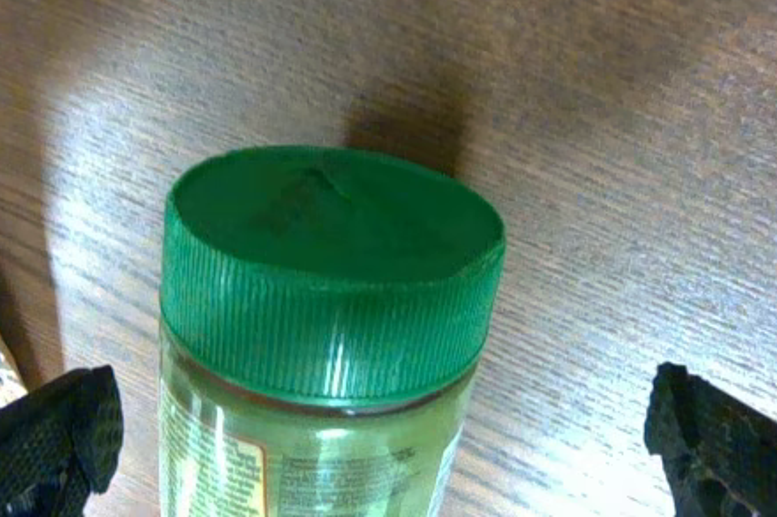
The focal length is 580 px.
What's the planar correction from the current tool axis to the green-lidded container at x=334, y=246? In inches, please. Left by 0.3 in, up by 1.0 in.
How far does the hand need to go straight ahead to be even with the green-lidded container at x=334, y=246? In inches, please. About 0.4 in.
